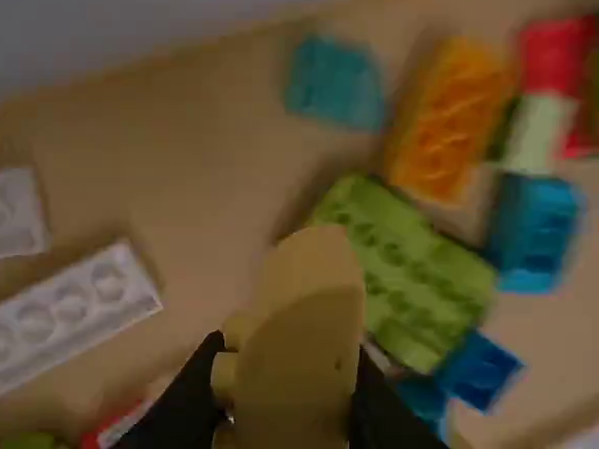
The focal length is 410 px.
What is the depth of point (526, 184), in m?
0.178
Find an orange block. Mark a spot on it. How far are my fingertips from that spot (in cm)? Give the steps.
Where the fingertips would meet: pixel (279, 351), depth ≈ 9.5 cm
Orange block: pixel (446, 124), depth ≈ 15.8 cm
Ahead = object depth - fingertip depth = 15.8 - 9.5 = 6.3 cm
Right of the fingertips ≈ 6.6 cm
Down from the fingertips ≈ -6.6 cm
Distance = √(ahead² + right² + down²) = √(6.3² + 6.6² + (-6.6)²) = 11.3 cm
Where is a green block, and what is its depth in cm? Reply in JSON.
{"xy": [430, 286], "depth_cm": 16.9}
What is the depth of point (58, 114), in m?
0.146
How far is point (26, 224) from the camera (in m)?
0.145
